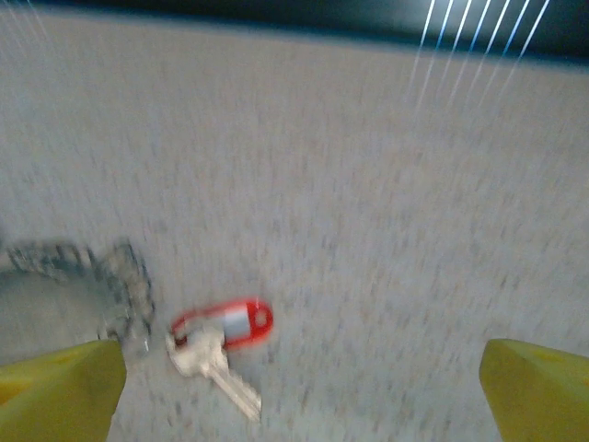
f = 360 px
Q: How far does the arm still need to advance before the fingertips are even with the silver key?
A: Around 5.2 centimeters.
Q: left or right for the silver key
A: Left.
